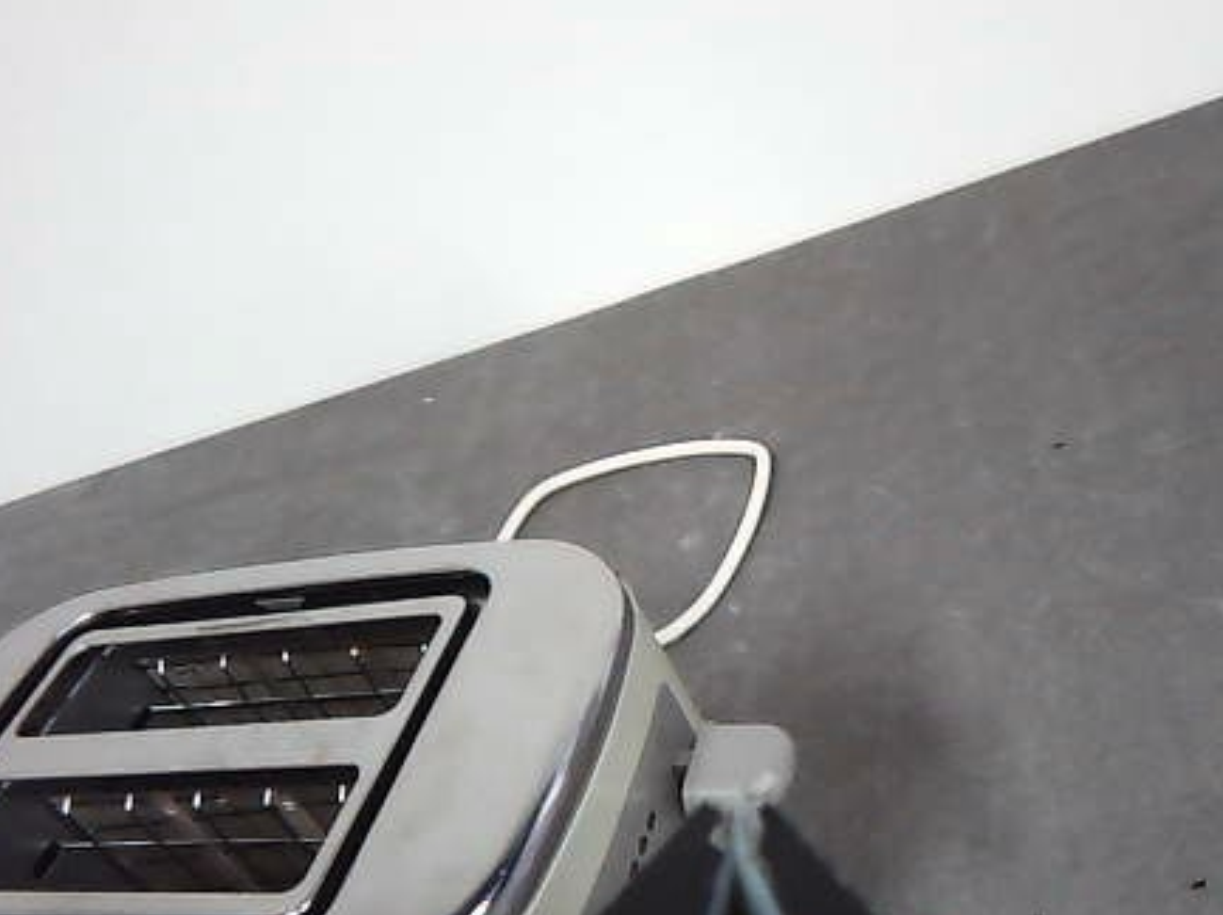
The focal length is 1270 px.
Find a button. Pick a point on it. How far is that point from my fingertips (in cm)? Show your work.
Where the fingertips would meet: at (755, 826), depth ≈ 13.4 cm
Button: at (738, 763), depth ≈ 34.2 cm
Forward = object depth - fingertip depth = 34.2 - 13.4 = 20.8 cm
Right of the fingertips ≈ -0.5 cm
Down from the fingertips ≈ 2.3 cm
Total distance = sqrt(forward^2 + right^2 + down^2) = sqrt(20.8^2 + (-0.5)^2 + 2.3^2) = 20.9 cm
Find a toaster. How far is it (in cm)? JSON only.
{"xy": [252, 758], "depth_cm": 32.7}
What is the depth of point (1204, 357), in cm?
59.6
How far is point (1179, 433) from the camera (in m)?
0.57
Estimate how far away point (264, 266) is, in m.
0.81
